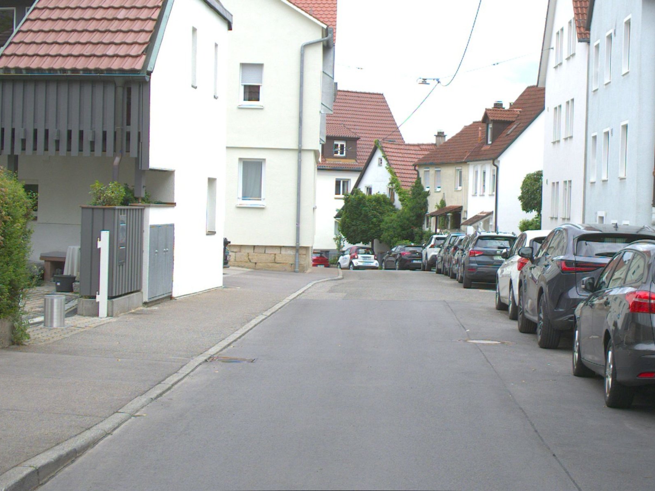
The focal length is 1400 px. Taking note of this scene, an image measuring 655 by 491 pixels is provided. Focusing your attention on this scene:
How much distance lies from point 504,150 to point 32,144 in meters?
52.9

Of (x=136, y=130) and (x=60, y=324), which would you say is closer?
(x=60, y=324)

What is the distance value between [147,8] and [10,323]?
10315 mm

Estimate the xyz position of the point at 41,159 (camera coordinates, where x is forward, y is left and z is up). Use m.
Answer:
(25.87, 5.28, 1.58)

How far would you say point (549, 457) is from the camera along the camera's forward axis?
30.9 ft

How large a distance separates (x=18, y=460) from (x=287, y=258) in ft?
115

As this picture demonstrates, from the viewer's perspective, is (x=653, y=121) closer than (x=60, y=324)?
No

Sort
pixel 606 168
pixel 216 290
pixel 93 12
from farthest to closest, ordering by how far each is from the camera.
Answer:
pixel 606 168 → pixel 216 290 → pixel 93 12

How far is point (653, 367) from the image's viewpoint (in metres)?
11.4

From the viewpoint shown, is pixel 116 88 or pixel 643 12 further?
pixel 643 12

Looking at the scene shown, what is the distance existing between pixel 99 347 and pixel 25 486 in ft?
28.3

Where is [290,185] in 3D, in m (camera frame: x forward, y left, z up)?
(43.19, 1.13, 1.84)

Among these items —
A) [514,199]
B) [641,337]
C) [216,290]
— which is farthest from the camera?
[514,199]

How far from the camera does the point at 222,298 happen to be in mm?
26319

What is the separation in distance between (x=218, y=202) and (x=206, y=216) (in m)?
1.25

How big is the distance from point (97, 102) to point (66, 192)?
312 centimetres

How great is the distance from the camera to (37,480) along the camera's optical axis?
7720 mm

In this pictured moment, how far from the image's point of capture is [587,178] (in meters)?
46.4

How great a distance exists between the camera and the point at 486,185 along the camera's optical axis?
254 feet

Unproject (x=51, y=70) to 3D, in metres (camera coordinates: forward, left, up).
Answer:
(23.26, 4.57, 2.89)

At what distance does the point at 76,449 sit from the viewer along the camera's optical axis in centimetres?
901

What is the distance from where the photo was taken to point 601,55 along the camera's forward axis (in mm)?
44253

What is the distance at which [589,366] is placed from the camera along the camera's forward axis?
14917 millimetres
